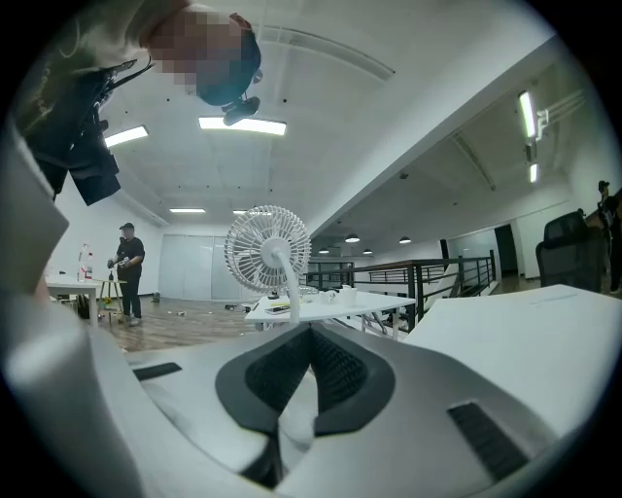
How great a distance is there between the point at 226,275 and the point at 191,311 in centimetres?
190.5

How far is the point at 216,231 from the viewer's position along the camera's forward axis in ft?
15.098

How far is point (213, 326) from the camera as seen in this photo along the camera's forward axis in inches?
78.99

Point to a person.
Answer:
(127, 258)

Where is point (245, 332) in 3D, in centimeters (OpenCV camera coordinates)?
(-97.8, 129.9, 192.7)

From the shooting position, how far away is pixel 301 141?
261.7cm

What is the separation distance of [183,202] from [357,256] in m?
7.631

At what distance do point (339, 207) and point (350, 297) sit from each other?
232.0 centimetres

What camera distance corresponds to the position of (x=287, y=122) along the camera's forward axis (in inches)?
84.50

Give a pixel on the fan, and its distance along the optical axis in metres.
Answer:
[268,247], 0.211 metres

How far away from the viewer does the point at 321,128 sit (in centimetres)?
230.4

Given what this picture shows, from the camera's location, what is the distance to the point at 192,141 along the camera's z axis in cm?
216.7

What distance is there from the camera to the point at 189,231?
4278 mm

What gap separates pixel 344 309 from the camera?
58.8 centimetres

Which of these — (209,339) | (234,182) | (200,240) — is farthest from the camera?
(200,240)

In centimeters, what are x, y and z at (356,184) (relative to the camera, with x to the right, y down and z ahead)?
(73.7, -99.3, 217.9)

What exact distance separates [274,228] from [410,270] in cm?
156.7

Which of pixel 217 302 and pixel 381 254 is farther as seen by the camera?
pixel 381 254

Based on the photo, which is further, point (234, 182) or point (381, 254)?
point (381, 254)
